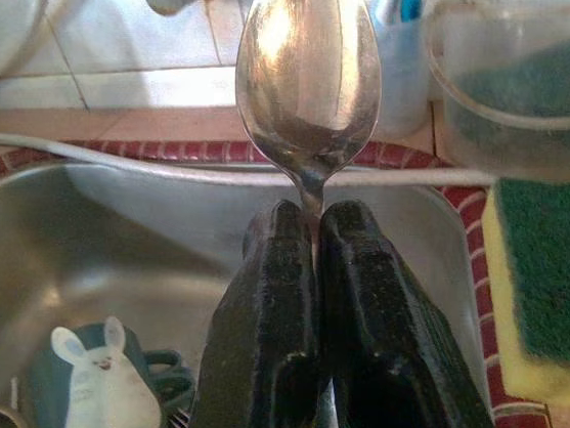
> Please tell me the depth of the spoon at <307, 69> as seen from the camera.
112 millimetres
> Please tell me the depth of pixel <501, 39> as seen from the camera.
195 millimetres
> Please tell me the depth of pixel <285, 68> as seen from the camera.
112 millimetres
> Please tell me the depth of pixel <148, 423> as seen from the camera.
268 millimetres
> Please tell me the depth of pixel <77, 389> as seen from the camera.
268 millimetres
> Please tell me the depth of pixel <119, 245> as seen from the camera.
392 millimetres
